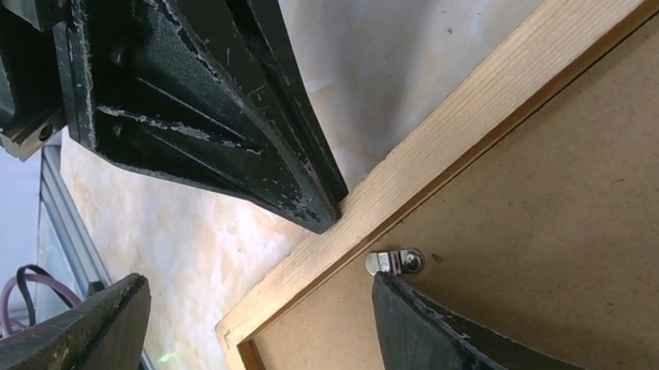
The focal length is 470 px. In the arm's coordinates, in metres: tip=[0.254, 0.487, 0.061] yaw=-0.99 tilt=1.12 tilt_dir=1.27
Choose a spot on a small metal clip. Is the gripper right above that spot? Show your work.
Small metal clip: pixel (392, 262)
Spot straight below the gripper: (316, 271)
Error right in the image ≈ 0.028 m
Error up in the image ≈ 0.007 m
Image right, in the arm's axes = (cos(yaw), sin(yaw)) = (cos(-0.99), sin(-0.99)) = (0.549, -0.836)
Image up, in the arm's axes = (-sin(yaw), cos(yaw)) = (0.836, 0.549)
Move = error right × image right + error up × image up = 0.028 × (0.549, -0.836) + 0.007 × (0.836, 0.549) = (0.021, -0.020) m
New position = tip + move = (0.254, 0.487) + (0.021, -0.020) = (0.275, 0.467) m
Length of the move = √(0.021² + (-0.020)²) = 0.029 m
Lined up (within 0.02 m)? 0.029 ≥ 0.02, so no
